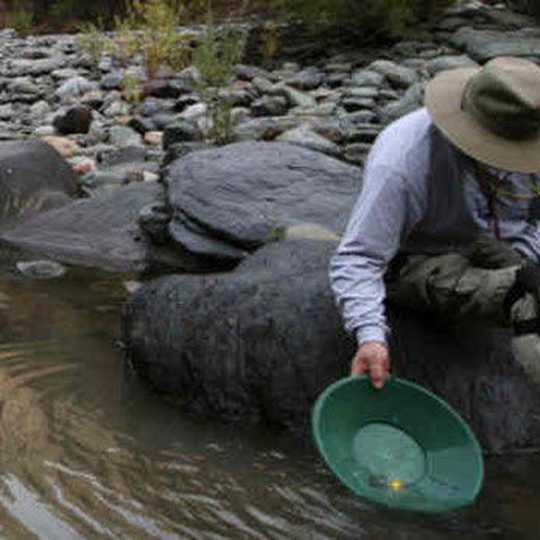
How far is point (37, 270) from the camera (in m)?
4.67
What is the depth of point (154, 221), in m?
5.02
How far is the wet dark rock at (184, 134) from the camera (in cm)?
631.6
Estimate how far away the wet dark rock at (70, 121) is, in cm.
763.7
